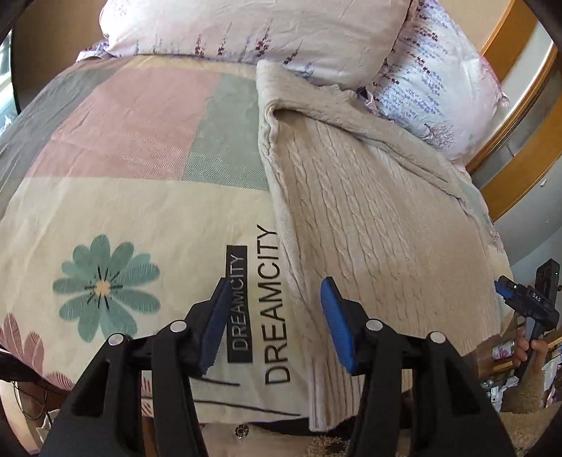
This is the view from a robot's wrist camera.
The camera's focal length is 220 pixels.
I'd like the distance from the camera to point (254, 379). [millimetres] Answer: 97 millimetres
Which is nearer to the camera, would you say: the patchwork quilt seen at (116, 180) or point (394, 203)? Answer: the patchwork quilt seen at (116, 180)
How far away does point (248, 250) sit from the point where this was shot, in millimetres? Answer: 140 millimetres
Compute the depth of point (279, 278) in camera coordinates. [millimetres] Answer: 135 millimetres
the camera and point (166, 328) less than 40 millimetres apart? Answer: no
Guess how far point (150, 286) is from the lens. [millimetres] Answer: 106 millimetres
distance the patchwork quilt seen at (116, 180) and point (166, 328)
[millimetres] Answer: 119 millimetres
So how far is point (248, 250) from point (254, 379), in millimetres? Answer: 78 millimetres
